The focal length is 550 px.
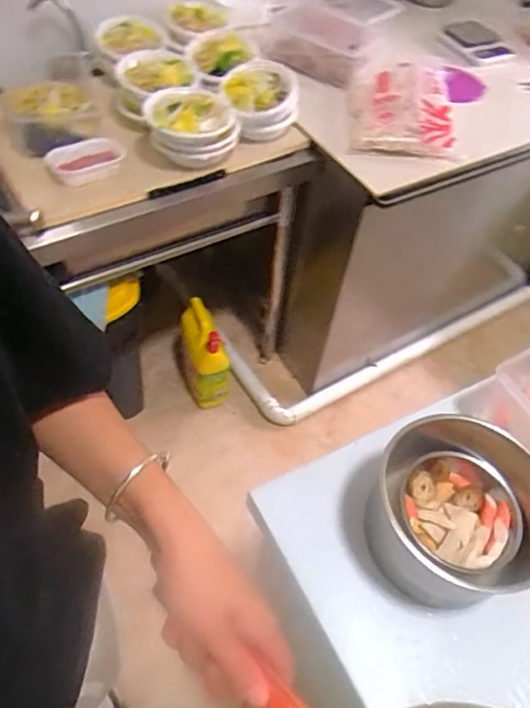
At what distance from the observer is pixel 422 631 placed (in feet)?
2.032

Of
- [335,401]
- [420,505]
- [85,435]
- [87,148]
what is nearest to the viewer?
[85,435]

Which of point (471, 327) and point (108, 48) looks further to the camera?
point (471, 327)

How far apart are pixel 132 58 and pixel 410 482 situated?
1.046 m

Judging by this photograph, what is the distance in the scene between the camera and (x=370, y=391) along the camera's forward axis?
1723 mm

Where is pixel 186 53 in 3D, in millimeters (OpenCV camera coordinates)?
(-176, -672, 1232)

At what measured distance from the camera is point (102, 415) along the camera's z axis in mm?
407

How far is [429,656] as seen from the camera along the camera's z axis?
0.602m

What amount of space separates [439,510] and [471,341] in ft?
4.326

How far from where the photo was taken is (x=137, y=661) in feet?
4.283

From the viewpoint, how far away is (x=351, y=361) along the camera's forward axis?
5.601 feet

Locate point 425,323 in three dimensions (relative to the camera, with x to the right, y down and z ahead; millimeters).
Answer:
(503, -95, 1729)

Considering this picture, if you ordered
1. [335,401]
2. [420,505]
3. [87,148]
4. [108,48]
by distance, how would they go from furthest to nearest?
1. [335,401]
2. [108,48]
3. [87,148]
4. [420,505]

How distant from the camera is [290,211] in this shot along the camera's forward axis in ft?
4.343

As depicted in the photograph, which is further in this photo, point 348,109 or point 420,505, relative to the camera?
point 348,109

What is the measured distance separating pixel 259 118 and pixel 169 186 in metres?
0.228

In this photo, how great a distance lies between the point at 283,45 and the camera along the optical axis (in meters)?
1.336

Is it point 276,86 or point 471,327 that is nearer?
point 276,86

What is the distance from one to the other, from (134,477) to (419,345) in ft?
4.957

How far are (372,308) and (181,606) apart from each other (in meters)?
1.402

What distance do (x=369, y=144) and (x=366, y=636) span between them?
0.931 m

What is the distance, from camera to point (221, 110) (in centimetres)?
107.6

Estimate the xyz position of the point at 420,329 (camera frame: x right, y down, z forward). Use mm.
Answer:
(491, -77, 1742)
